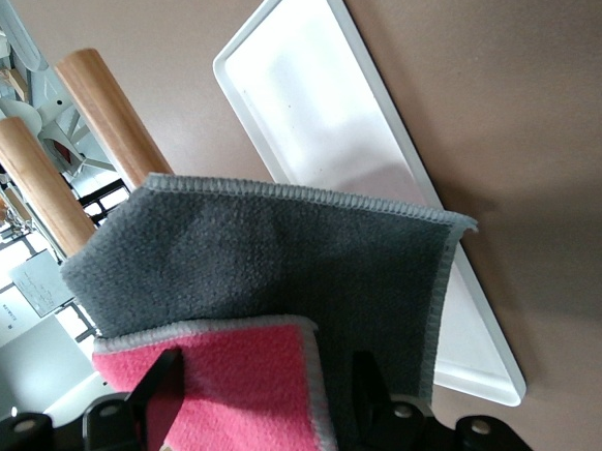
1. Horizontal alignment with the small white tray @ (332, 138) requires moving which way, left or right?
right
2. Approach-axis distance from fingertips to the small white tray @ (332, 138), please. Measure in meters. A rough figure will do. Number only.
0.05
3. What's the left-right and up-down distance between where the gripper is pointing and the cloth @ (270, 264) (meters)? A rough figure will do. Number only. Count left and down as positive.
[+0.00, -0.05]
